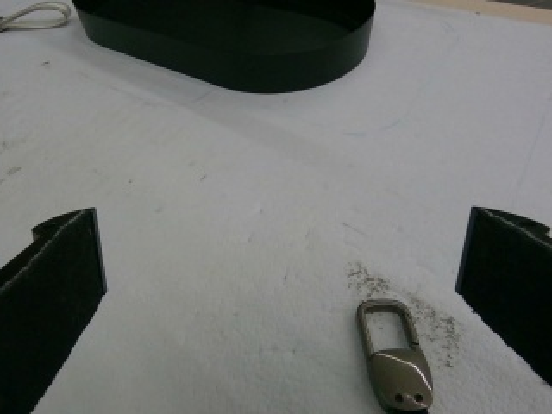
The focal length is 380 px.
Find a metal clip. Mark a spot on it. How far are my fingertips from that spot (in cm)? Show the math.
Where the fingertips would meet: at (269, 228), depth: about 11.2 cm
Metal clip: at (401, 376), depth: about 13.5 cm
Forward = object depth - fingertip depth = 13.5 - 11.2 = 2.3 cm
Right of the fingertips: about 5.0 cm
Down from the fingertips: about 5.5 cm
Straight-line distance = sqrt(forward^2 + right^2 + down^2) = sqrt(2.3^2 + 5.0^2 + 5.5^2) = 7.8 cm
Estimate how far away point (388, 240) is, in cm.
17.9
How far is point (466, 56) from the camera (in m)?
0.28
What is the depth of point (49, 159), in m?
0.24
